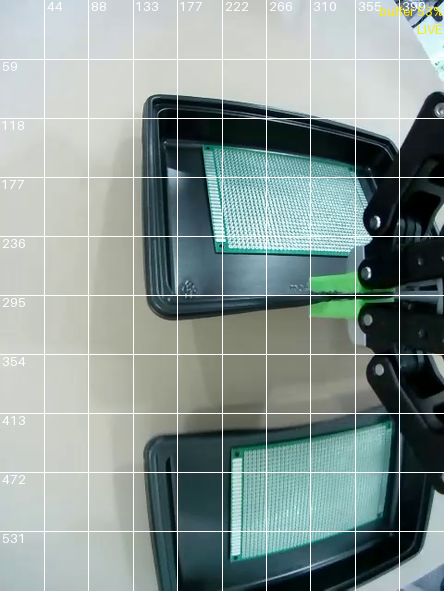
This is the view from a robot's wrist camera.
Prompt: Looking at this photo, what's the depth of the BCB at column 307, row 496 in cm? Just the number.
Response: 17.7

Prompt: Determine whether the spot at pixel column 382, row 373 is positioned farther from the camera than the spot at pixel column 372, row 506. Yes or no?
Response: no

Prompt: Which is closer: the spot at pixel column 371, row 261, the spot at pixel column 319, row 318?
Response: spot at pixel column 371, row 261

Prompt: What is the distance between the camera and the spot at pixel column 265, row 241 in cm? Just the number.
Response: 17.5

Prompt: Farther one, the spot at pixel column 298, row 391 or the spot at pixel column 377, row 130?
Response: spot at pixel column 377, row 130

